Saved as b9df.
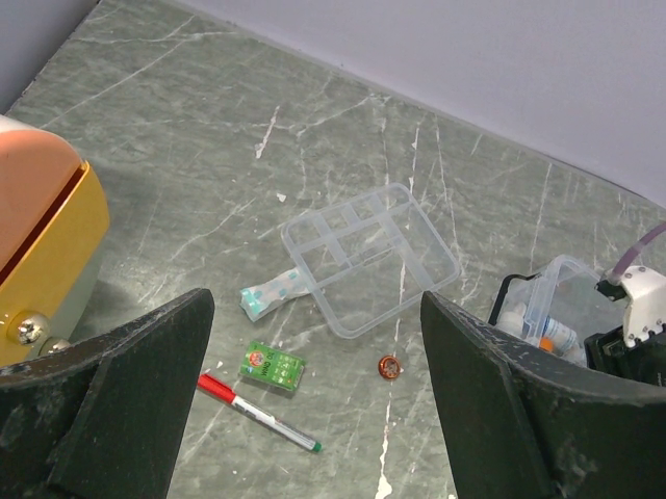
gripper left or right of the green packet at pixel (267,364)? right
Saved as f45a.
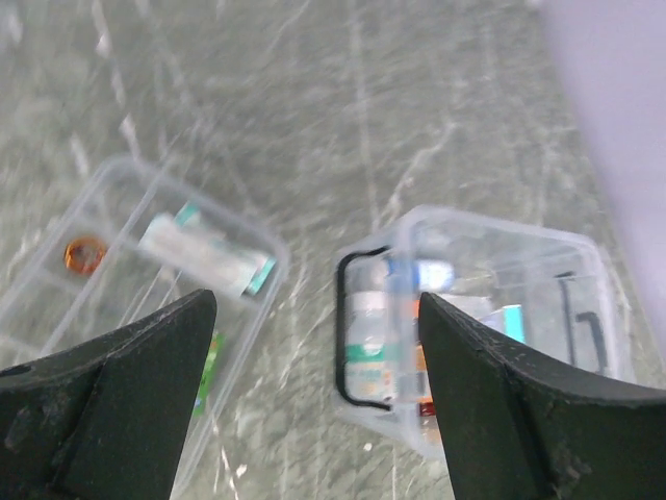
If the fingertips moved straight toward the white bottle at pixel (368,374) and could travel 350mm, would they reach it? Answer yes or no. yes
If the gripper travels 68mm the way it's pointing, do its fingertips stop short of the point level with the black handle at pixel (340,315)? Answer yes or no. yes
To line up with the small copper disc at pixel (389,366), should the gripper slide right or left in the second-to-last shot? right
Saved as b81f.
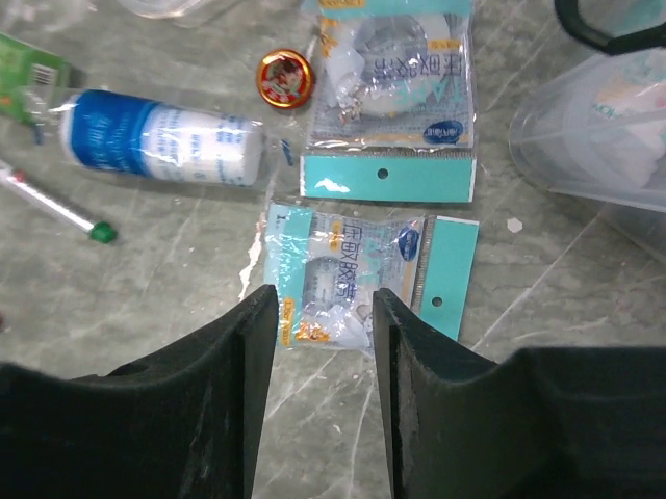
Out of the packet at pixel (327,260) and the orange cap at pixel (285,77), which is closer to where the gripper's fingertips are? the packet
